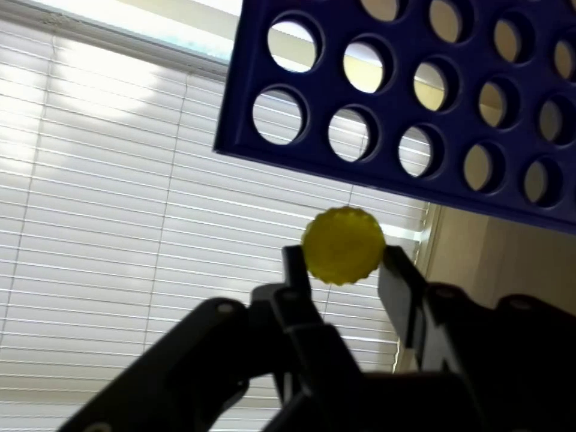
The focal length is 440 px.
### Quick one: depth of the blue upright game rack at (323, 90)? [cm] No need to be exact.
around 20 centimeters

### Tell me the distance from the viewpoint to the yellow disc at (342, 242). [cm] No need to be exact.
around 16 centimeters

### Is the gap between the camera and pixel (7, 321) smaller than 30 centimeters?
no

### Depth check: which is nearer the camera, pixel (264, 20) or pixel (468, 108)?
pixel (264, 20)

### Please tell me the depth of pixel (191, 276) as seen from the camera. [cm] No need to be exact.
around 73 centimeters

### What's the spatial distance between the blue upright game rack at (323, 90) and the yellow disc at (342, 242)? [cm] No need to be exact.
around 8 centimeters

